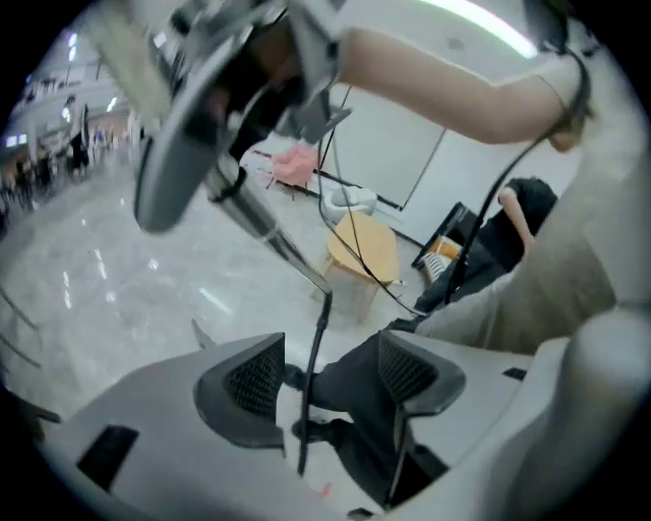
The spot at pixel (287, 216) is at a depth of 7 feet.
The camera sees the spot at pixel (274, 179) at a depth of 9 feet.
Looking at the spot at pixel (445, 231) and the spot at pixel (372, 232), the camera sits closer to the spot at pixel (372, 232).
